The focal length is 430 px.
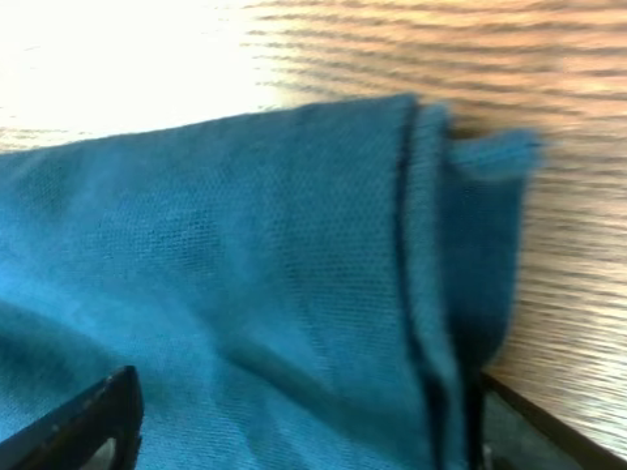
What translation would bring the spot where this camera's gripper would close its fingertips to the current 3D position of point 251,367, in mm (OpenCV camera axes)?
(-13, -3, 5)

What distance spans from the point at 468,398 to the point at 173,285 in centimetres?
6.7

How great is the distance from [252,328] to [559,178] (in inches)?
2.69

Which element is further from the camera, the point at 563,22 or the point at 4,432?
the point at 4,432

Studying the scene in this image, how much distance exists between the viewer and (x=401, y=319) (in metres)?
0.066

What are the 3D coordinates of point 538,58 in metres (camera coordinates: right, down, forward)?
(0.043, -0.034, 0.081)

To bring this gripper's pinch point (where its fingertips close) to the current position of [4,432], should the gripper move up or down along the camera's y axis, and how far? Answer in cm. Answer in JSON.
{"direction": "down", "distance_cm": 2.2}

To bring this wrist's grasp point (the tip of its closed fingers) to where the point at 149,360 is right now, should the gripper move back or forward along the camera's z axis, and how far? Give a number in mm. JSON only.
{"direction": "forward", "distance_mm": 20}

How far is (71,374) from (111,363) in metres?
0.014

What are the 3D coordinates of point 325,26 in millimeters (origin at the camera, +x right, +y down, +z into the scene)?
(3, -46, 93)

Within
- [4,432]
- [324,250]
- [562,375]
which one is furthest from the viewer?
[4,432]

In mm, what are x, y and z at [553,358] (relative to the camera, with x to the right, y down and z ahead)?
(51, 26, 90)

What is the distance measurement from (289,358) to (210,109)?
6.4 centimetres

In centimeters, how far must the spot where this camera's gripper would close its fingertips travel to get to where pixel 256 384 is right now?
1.3

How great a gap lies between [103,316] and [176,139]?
0.196 ft

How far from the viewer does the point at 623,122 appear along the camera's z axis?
7.8 centimetres

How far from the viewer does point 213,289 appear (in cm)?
8.6

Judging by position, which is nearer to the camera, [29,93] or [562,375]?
[562,375]

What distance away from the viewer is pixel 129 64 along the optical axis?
112 mm

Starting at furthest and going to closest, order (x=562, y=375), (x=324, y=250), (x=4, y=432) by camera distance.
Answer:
(x=4, y=432), (x=562, y=375), (x=324, y=250)

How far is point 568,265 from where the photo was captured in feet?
0.280

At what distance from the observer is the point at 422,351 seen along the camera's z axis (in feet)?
0.230

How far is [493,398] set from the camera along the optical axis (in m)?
0.079

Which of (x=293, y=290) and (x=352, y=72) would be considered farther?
(x=352, y=72)

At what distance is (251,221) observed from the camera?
0.236ft

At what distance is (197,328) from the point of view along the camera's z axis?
101mm

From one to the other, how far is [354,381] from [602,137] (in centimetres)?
6.5
